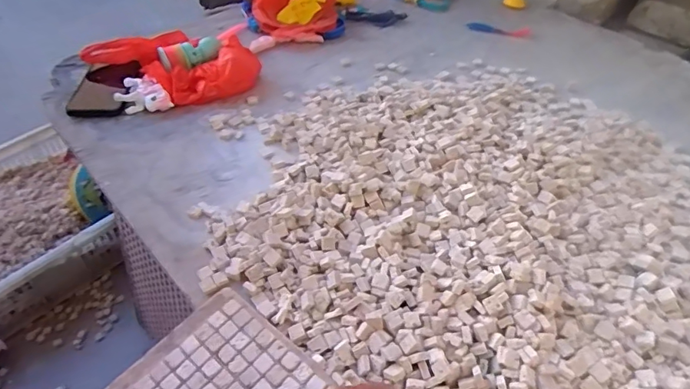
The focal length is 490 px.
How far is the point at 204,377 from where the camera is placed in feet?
1.500

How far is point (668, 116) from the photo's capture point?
803mm

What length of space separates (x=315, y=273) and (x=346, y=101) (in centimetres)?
35.1

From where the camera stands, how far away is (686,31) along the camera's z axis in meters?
1.026

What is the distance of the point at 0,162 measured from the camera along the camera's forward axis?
1143 millimetres

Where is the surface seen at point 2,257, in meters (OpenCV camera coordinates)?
(-0.659, 0.121, 0.941)

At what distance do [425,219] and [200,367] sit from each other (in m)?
0.294

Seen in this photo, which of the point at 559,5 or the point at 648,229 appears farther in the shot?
the point at 559,5

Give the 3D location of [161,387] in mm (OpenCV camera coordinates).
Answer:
(-169, 178, 451)

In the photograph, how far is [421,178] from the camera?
0.627 m

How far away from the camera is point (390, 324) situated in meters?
0.472

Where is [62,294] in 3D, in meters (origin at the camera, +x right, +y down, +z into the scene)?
(-0.585, 0.206, 1.013)

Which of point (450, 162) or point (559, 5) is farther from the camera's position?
point (559, 5)

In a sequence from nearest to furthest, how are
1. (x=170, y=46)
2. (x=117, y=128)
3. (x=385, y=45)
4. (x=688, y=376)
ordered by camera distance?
1. (x=688, y=376)
2. (x=117, y=128)
3. (x=170, y=46)
4. (x=385, y=45)

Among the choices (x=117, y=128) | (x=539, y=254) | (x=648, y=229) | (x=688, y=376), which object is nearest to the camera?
(x=688, y=376)

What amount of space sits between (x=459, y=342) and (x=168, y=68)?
23.90 inches

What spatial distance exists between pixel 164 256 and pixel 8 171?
2.741ft

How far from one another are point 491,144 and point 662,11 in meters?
0.660

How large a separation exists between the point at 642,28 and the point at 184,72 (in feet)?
3.159

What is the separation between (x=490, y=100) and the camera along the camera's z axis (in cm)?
77.6

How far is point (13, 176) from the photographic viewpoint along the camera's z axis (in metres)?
1.144

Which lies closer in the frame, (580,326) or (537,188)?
(580,326)

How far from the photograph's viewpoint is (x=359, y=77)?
86.3 centimetres
